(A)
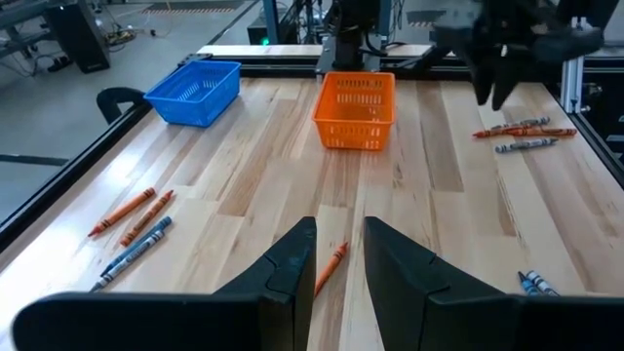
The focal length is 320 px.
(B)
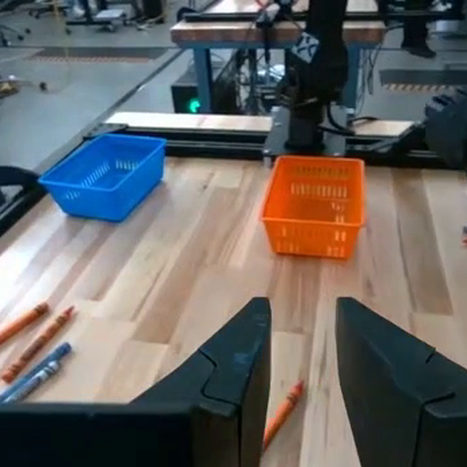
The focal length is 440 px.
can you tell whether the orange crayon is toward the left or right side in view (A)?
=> left
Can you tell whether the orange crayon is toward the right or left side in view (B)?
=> left
